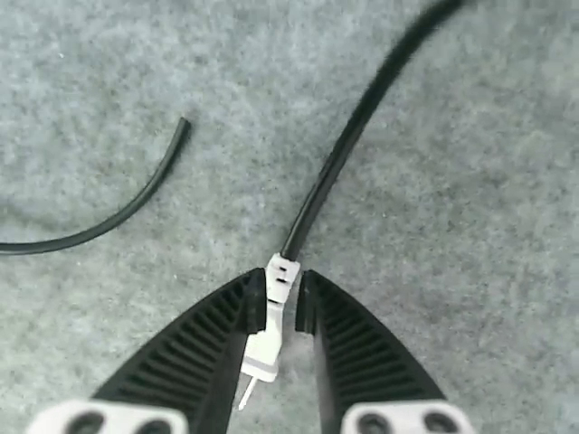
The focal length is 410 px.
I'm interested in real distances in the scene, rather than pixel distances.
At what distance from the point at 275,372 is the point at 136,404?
7.1 centimetres

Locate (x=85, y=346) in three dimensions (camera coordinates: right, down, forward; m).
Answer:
(-0.075, 0.045, 0.143)

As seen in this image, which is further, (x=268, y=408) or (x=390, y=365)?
(x=268, y=408)

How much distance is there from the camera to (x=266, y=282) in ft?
0.434

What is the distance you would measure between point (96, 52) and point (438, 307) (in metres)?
0.135

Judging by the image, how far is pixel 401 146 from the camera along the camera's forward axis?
127 mm

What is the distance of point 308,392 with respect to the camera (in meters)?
0.149

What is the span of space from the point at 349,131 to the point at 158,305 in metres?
0.086

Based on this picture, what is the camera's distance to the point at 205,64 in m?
0.121

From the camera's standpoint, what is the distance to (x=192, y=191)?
13.0 cm

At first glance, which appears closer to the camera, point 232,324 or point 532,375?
point 232,324

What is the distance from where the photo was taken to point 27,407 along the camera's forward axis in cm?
14.9

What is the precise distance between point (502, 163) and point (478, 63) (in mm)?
31

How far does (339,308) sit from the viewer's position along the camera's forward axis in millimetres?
107

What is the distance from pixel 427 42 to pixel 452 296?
0.269ft

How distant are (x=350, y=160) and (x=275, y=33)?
0.142 feet

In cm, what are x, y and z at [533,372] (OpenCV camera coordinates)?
(8.5, 5.6, 14.8)

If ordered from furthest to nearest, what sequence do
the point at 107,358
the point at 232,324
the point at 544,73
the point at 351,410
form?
the point at 107,358
the point at 544,73
the point at 232,324
the point at 351,410

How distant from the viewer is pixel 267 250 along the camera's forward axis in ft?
0.443

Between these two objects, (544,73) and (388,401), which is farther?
(544,73)

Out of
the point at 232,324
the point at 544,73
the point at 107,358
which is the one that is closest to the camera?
the point at 232,324

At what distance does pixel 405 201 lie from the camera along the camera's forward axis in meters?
0.131

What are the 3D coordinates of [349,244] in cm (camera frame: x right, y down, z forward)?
(1.7, 0.9, 13.5)
